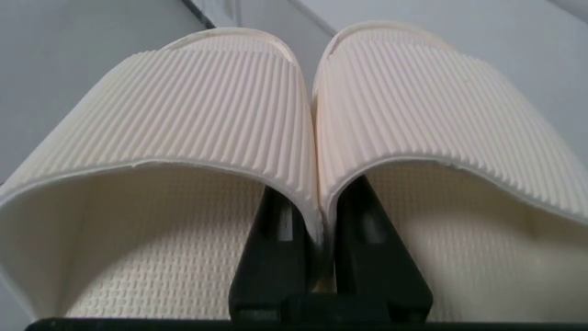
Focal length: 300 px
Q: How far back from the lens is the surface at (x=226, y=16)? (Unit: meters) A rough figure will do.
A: 0.87 meters
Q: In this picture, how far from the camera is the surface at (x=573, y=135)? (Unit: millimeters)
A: 366 millimeters
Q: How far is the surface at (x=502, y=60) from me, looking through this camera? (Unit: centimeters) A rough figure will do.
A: 38 centimeters
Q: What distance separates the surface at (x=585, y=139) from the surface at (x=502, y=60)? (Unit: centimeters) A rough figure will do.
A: 13 centimeters
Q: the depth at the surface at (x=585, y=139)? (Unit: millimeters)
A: 358 millimeters
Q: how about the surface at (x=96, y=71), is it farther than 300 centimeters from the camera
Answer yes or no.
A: no
